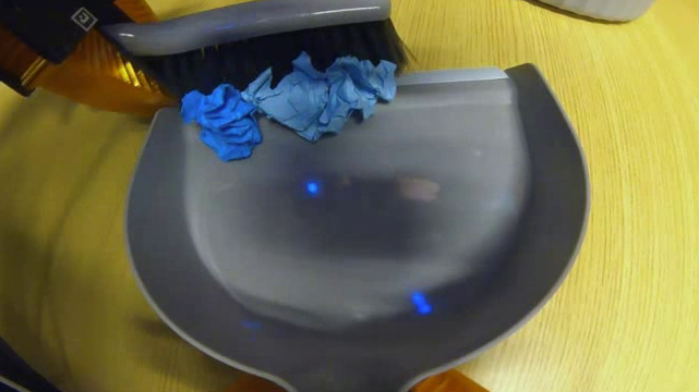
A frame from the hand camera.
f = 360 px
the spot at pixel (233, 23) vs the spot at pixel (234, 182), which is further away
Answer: spot at pixel (234, 182)
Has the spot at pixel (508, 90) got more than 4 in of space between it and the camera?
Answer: Yes
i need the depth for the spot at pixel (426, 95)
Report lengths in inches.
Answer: 6
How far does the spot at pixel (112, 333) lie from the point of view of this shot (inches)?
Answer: 6
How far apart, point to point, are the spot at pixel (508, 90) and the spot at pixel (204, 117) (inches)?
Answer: 6
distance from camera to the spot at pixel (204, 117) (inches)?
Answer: 6
